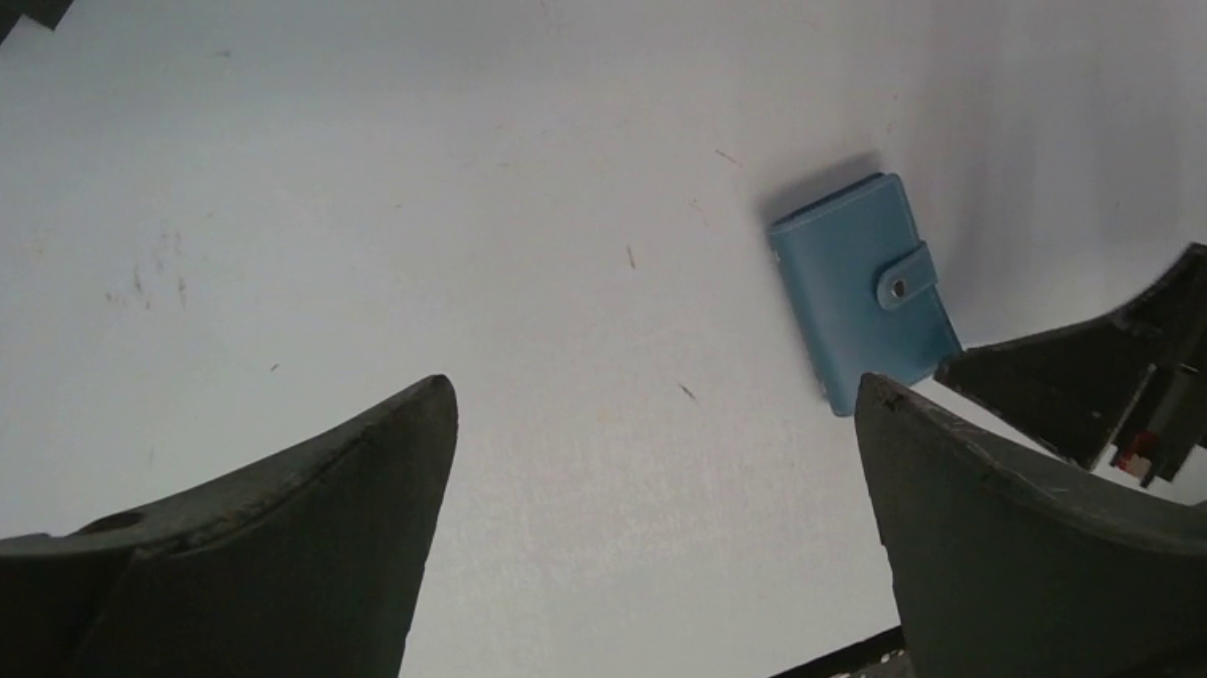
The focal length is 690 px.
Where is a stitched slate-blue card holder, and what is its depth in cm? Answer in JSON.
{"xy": [853, 254], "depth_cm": 33.4}
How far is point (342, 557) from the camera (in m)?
0.10
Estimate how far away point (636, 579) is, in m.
0.34
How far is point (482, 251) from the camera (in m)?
0.29
